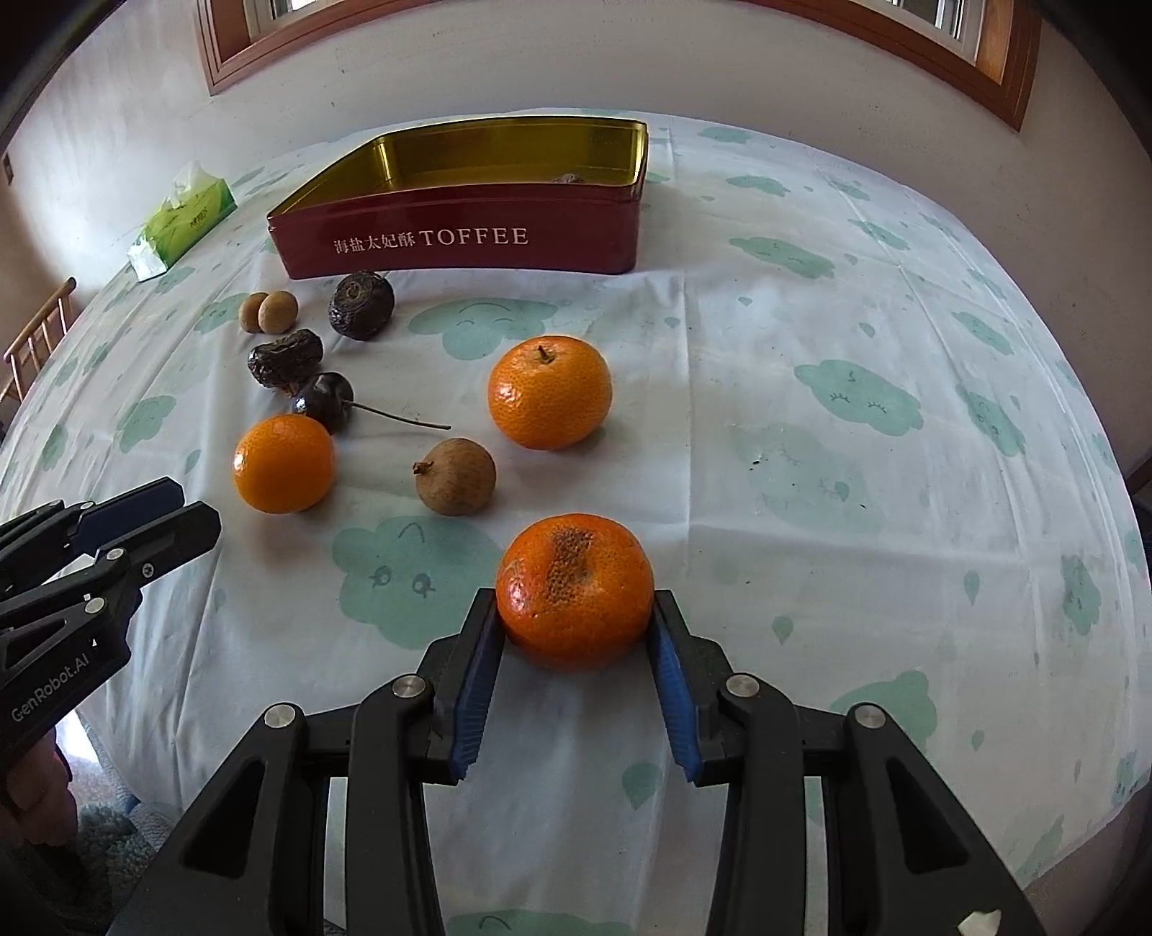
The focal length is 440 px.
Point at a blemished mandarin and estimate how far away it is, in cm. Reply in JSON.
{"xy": [574, 587], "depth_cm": 10.0}
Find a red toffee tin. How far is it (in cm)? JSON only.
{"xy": [461, 237], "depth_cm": 20.5}
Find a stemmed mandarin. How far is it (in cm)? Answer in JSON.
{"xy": [549, 392], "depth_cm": 13.5}
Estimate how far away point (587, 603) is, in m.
0.10
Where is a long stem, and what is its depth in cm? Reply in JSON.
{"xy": [325, 402], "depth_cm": 14.9}
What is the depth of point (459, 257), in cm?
21.6
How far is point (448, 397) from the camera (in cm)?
17.2
